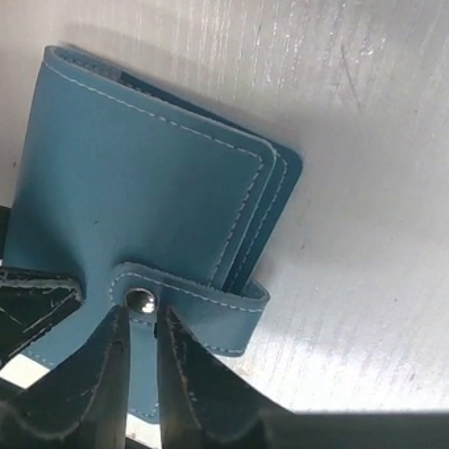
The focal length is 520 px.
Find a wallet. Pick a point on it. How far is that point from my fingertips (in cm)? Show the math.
Where the fingertips would meet: pixel (145, 315), depth ≈ 14.9 cm
Wallet: pixel (150, 199), depth ≈ 15.4 cm
Ahead = object depth − fingertip depth = 15.4 − 14.9 = 0.5 cm
Right of the fingertips ≈ 0.1 cm
Down from the fingertips ≈ -3.4 cm
Total distance = √(ahead² + right² + down²) = √(0.5² + 0.1² + (-3.4)²) = 3.4 cm
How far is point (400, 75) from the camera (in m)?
0.124
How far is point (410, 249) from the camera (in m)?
0.140
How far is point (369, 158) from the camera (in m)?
0.135
